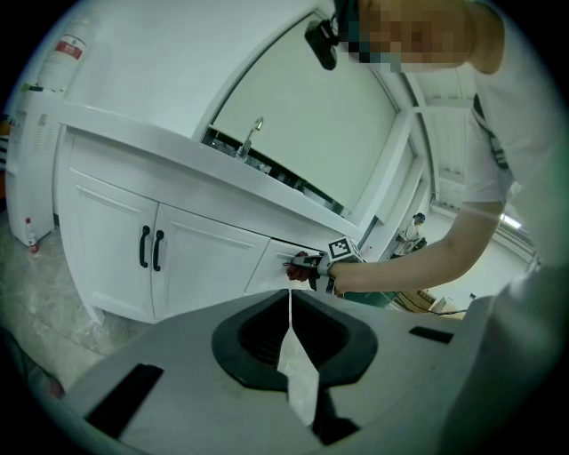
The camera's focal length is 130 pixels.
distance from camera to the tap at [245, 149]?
That's 20.9 inches.
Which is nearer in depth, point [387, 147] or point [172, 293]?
The nearer one is point [172, 293].
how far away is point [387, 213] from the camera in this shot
Roughly 72.3 inches from the viewpoint.
